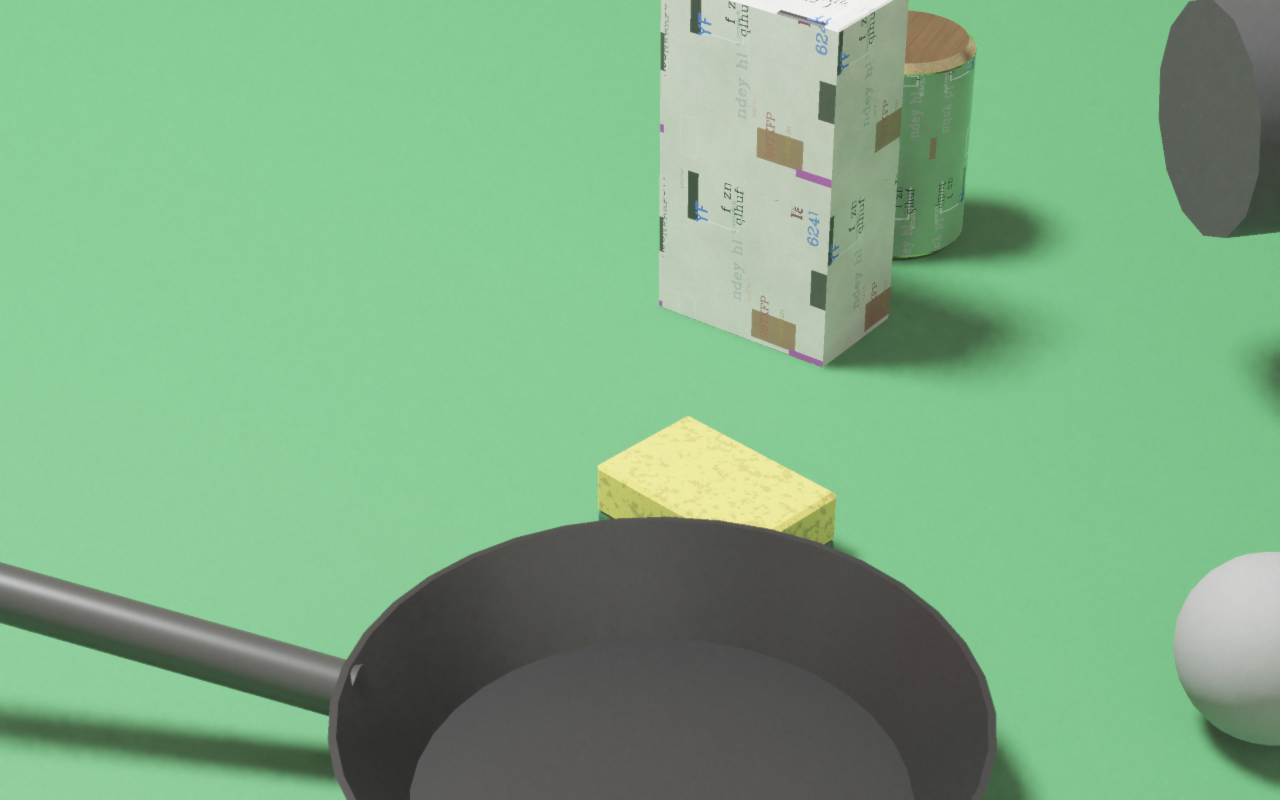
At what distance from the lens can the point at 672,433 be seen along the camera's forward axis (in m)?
1.062

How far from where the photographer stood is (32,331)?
1.195 m

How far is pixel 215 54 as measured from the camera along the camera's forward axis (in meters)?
1.471

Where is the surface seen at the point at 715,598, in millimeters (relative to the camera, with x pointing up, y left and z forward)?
(-79, -30, 980)

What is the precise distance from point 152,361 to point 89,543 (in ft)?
0.490

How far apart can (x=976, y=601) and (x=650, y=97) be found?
1.650 feet

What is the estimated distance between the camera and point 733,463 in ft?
3.419

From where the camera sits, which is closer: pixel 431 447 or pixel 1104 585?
pixel 1104 585

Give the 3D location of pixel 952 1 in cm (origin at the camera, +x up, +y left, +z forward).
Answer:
(25.1, -19.7, 154.1)

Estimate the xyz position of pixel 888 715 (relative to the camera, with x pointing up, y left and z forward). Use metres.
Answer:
(-0.120, -0.095, 0.935)

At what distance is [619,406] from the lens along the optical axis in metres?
1.138

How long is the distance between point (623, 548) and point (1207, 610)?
0.229 meters

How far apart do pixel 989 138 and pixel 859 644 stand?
50.1 cm

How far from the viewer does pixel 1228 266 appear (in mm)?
1252

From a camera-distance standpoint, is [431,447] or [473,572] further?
[431,447]

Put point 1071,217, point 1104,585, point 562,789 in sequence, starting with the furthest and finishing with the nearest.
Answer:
point 1071,217 → point 1104,585 → point 562,789

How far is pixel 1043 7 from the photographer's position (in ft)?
5.031

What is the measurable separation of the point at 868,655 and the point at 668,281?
0.309m

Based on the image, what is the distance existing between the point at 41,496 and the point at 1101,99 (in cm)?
66.9

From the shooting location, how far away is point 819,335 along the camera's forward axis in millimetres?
1158

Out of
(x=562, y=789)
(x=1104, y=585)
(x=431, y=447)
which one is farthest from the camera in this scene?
(x=431, y=447)

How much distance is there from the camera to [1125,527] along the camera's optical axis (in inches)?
41.56

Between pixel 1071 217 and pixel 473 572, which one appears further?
pixel 1071 217
